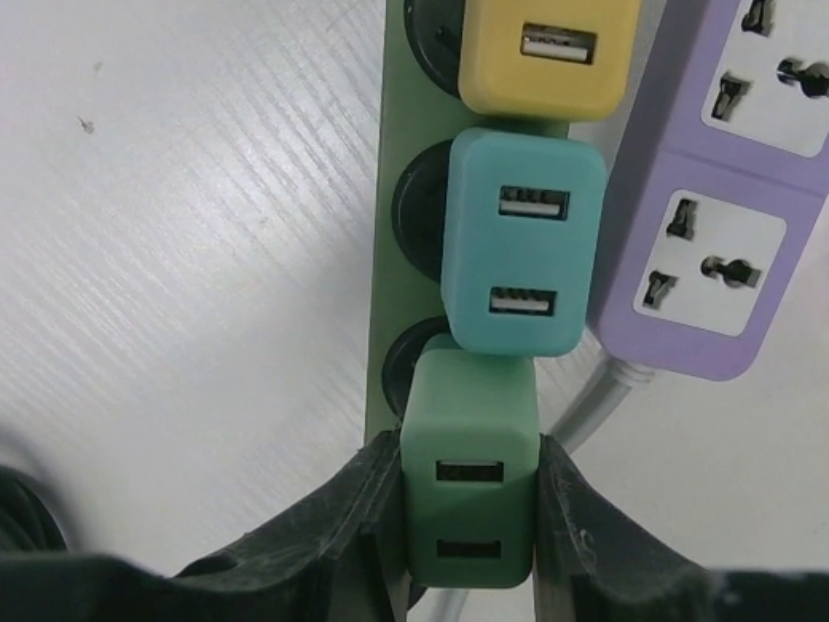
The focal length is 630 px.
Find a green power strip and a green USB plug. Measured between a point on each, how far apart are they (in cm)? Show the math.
Green power strip: pixel (421, 117), depth ≈ 14.6 cm
Green USB plug: pixel (472, 439), depth ≈ 11.6 cm
Offset in the image plane ≈ 7.4 cm
Depth offset = 14.6 - 11.6 = 3.0 cm
Straight-line distance = √(offset in the image plane² + depth offset²) = √(7.4² + 3.0²) = 8.0 cm
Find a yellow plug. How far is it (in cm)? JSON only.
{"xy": [546, 48], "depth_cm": 10.1}
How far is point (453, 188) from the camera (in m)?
0.115
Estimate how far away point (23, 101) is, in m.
0.162
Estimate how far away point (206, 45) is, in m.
0.160
